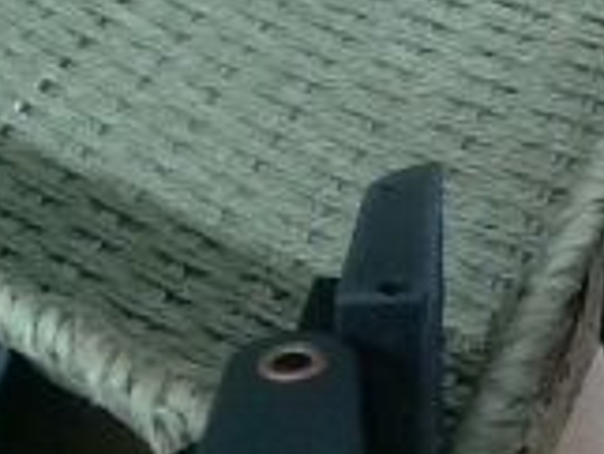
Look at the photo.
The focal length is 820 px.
how far is the spot at pixel <286, 200> from the spot at pixel <219, 294> in real life
Tell me briefly.
=> roughly 3.3 cm
How far back from the lens is the spot at pixel <553, 189>? Tell me briefly.
=> 21.9 cm or so.
Find the depth of the spot at pixel <249, 268>. Tell me briefly.
=> Maybe 22.8 cm.
Estimate the distance between the camera and the spot at pixel <133, 174>. Tell me briefly.
=> That's 25.1 cm.
The spot at pixel <46, 223> and the spot at pixel <553, 189>: distance? Tell me briefly.
=> roughly 14.4 cm
If I'm looking through this camera, how far away is the spot at pixel <46, 223>? Tell me briefly.
=> The depth is 24.8 cm.
How far is the spot at pixel <268, 242> from me, looking through this camera? Tell me briefly.
=> It's roughly 23.0 cm from the lens.
How much distance separates the camera from the spot at pixel <219, 294>? Tell me briefly.
=> I'd estimate 22.5 cm.
